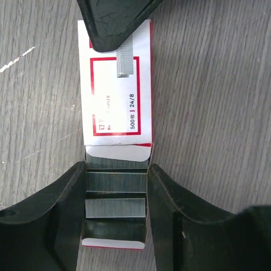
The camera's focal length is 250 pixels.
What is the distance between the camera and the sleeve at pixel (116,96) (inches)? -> 5.2 inches
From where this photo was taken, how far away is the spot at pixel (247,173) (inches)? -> 6.2 inches
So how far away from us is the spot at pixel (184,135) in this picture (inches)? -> 5.9 inches
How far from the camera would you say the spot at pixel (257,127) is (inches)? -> 6.0 inches
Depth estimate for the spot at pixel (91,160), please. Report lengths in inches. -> 5.5 inches
